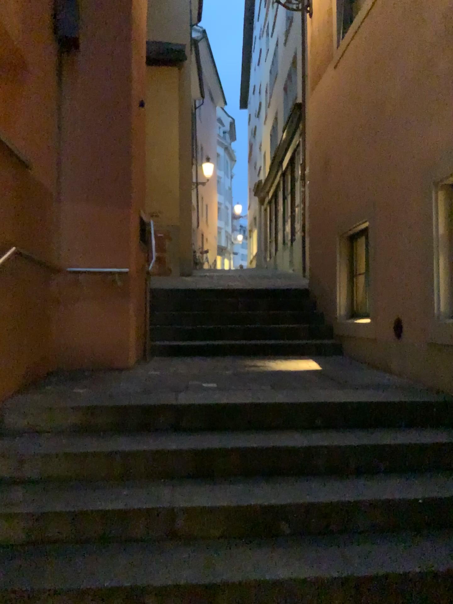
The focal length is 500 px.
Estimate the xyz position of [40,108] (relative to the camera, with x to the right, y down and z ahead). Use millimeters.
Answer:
(-1430, -1441, 3889)

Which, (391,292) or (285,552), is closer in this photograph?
(285,552)

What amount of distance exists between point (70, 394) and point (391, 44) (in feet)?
11.7

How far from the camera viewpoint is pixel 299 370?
4051mm

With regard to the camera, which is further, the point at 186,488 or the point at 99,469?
the point at 99,469

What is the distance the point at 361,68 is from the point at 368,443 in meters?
3.59

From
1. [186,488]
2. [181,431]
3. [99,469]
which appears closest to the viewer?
[186,488]

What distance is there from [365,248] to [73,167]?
265cm

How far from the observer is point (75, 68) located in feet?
14.1

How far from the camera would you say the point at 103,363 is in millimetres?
4191

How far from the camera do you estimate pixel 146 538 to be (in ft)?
7.11

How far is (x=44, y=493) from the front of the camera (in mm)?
2307

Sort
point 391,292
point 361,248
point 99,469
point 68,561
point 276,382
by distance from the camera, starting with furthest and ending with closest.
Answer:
1. point 361,248
2. point 391,292
3. point 276,382
4. point 99,469
5. point 68,561

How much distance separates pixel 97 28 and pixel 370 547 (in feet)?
14.3

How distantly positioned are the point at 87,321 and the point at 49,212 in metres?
0.94

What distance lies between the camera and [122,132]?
4340 millimetres

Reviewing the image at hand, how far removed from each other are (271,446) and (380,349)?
199 centimetres

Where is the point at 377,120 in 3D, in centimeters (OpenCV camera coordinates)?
(130, -150, 431)

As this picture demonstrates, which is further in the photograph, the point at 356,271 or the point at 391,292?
the point at 356,271

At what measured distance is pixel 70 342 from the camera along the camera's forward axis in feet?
13.7

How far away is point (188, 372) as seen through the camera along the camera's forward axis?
12.6ft

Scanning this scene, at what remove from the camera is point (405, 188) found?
3.75m

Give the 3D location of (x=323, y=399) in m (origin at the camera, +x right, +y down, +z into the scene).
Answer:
(0.59, 0.62, 3.02)
